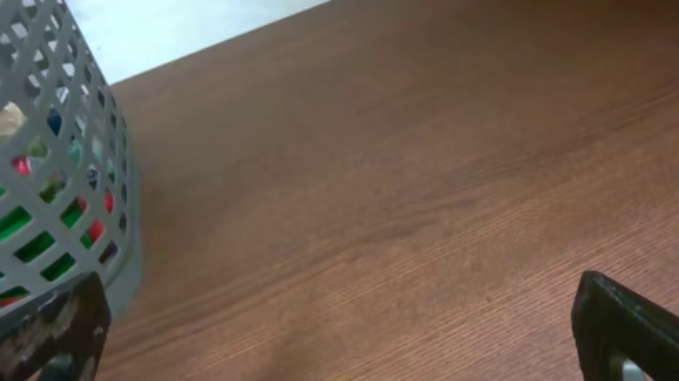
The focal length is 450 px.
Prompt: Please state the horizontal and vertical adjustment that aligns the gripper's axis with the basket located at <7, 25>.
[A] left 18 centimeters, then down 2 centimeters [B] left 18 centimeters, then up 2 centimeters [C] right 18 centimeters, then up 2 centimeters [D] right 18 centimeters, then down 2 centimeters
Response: B

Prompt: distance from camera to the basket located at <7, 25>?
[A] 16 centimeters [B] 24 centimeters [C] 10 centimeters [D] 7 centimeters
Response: B

